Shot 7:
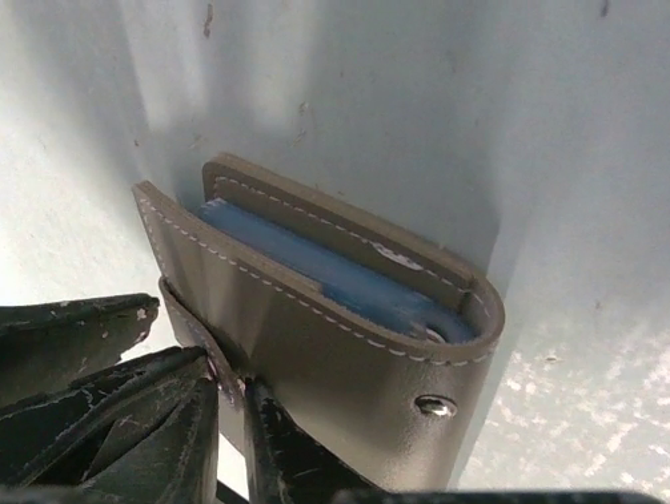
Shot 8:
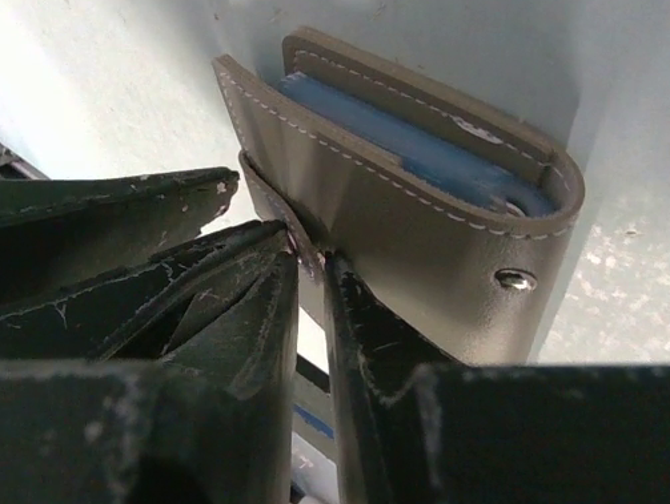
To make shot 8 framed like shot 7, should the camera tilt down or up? up
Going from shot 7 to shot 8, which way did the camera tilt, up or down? down
